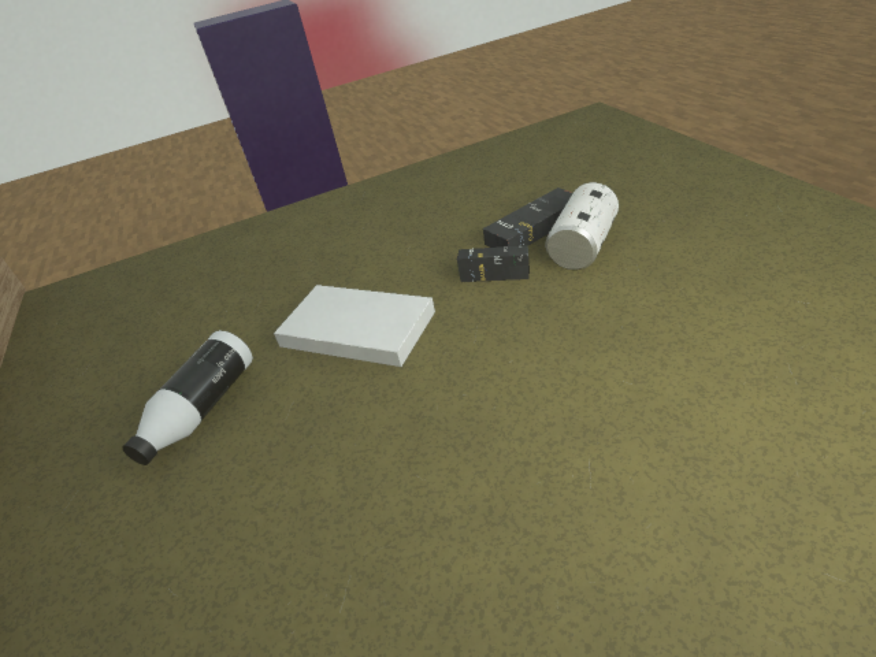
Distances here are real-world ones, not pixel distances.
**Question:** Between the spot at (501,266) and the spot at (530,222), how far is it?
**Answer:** 4 in

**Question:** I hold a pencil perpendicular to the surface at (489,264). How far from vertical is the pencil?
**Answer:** 89 degrees

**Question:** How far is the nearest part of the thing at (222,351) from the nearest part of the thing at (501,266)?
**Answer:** 11 in

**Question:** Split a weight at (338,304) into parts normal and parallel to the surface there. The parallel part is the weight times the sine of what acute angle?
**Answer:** 0 degrees

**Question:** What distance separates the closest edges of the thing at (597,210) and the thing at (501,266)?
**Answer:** 1 in

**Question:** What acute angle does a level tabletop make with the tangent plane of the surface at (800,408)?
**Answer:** 0 degrees

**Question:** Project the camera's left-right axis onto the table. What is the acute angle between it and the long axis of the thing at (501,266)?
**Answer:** 9 degrees

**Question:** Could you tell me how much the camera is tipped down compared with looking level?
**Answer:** 38 degrees

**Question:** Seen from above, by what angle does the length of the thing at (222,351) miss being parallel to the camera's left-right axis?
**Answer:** 69 degrees

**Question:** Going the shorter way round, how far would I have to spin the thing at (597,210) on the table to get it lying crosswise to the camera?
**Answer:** 64 degrees

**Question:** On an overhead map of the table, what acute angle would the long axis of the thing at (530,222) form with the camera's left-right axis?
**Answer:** 37 degrees

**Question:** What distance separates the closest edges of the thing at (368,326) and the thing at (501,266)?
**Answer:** 3 in

